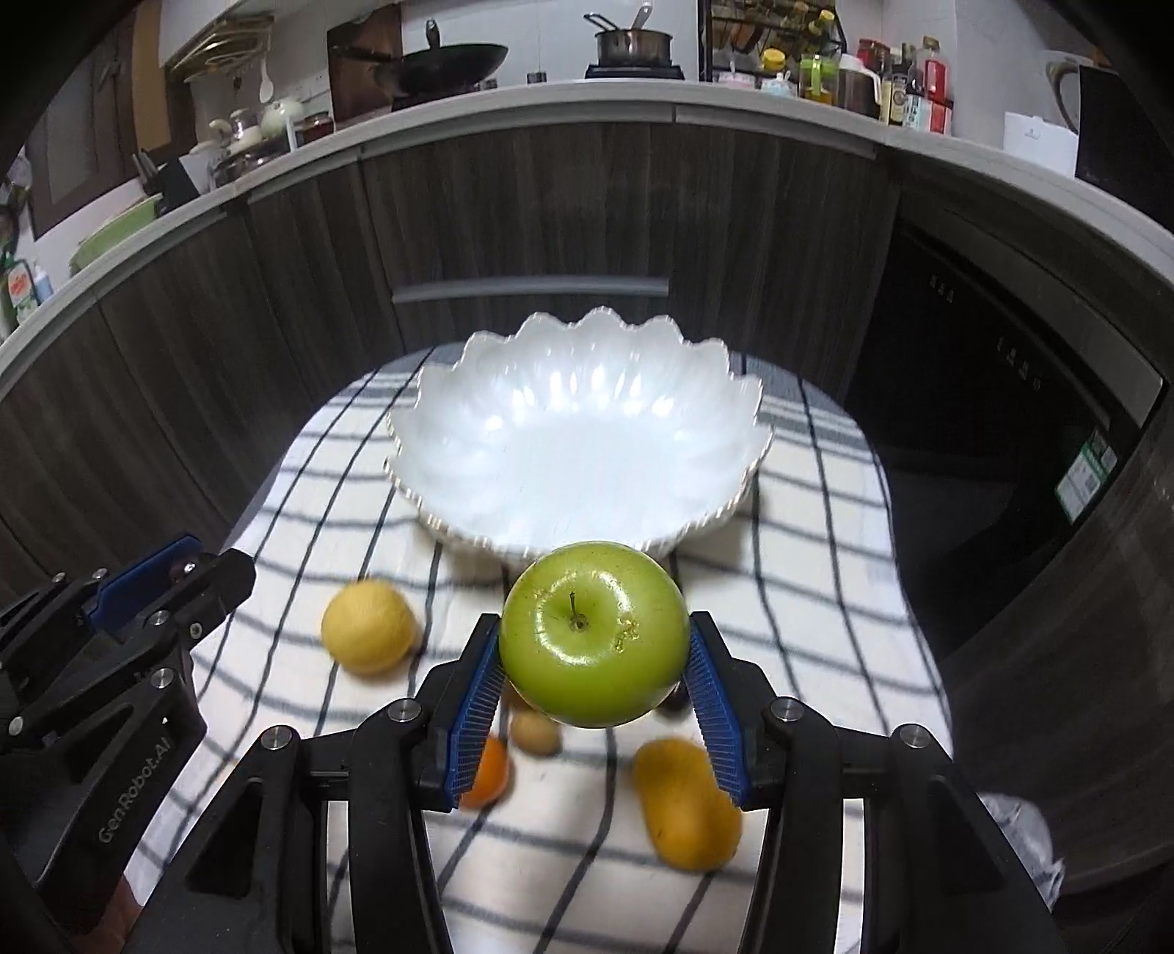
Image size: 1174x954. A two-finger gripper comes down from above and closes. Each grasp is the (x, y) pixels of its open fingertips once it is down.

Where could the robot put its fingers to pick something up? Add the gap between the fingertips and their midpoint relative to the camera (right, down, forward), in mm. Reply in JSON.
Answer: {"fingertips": [[318, 660], [428, 603]], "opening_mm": 85, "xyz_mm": [-139, 80, 250]}

